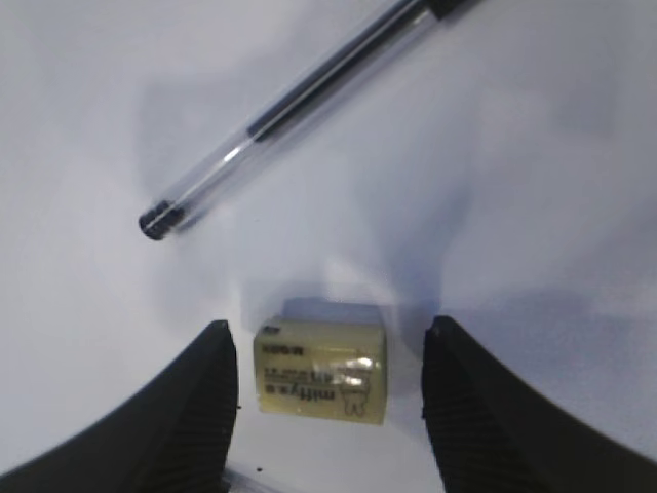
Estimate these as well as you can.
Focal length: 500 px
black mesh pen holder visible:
NO
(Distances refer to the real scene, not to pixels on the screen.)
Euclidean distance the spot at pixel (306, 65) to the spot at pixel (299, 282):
5cm
